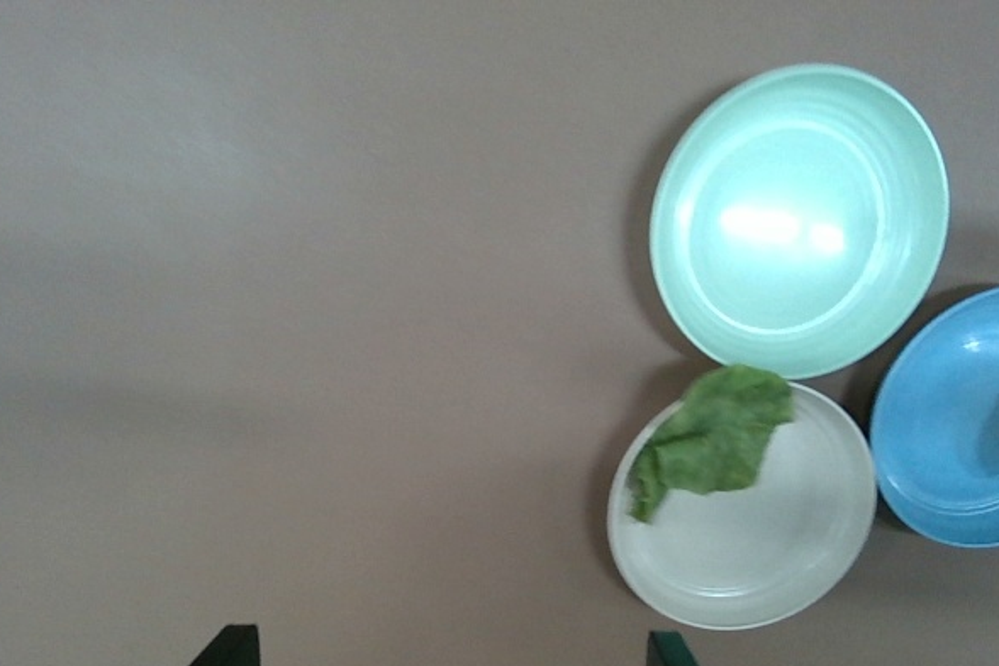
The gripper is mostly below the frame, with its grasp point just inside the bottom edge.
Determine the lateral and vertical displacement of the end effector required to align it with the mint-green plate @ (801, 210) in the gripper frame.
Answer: 21.7 cm to the right and 17.5 cm up
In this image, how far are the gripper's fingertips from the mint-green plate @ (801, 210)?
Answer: 40.6 cm
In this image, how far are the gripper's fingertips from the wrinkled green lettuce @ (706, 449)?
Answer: 34.3 cm
